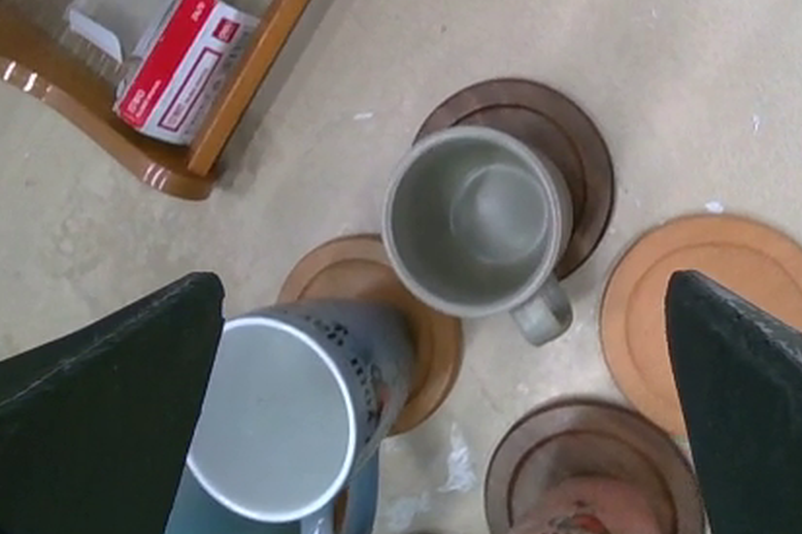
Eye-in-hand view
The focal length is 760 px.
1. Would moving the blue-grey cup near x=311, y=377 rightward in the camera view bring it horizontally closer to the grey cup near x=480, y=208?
Yes.
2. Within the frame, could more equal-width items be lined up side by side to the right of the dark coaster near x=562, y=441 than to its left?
No.
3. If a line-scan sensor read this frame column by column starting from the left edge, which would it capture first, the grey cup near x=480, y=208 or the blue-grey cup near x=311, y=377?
The blue-grey cup.
